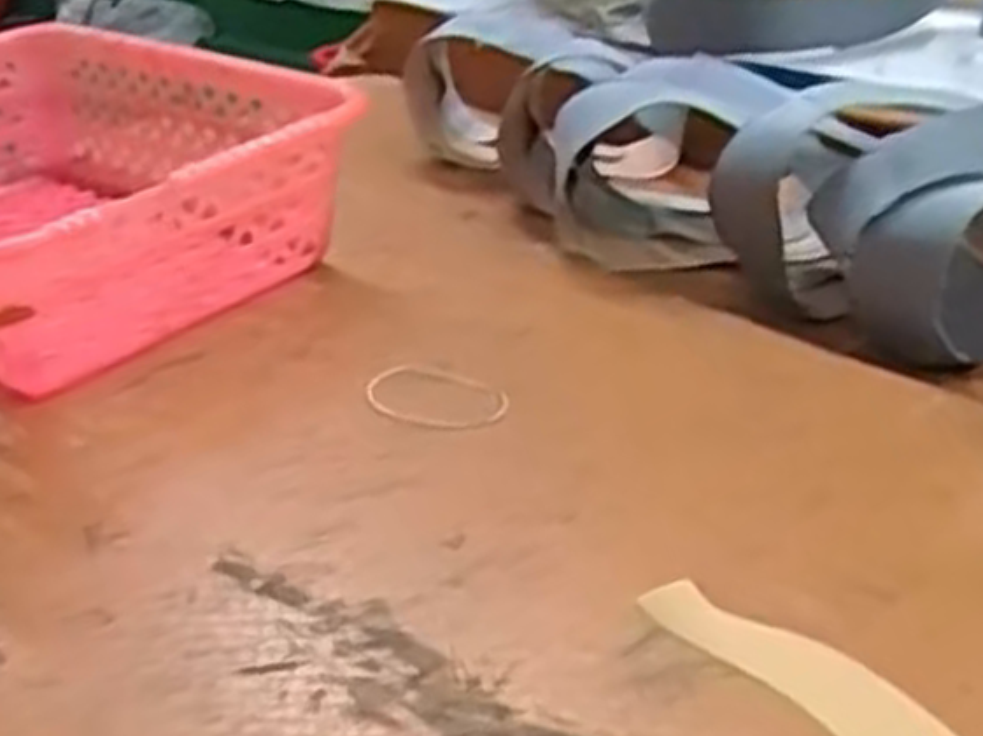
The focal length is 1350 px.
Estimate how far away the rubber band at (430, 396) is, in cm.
78.5
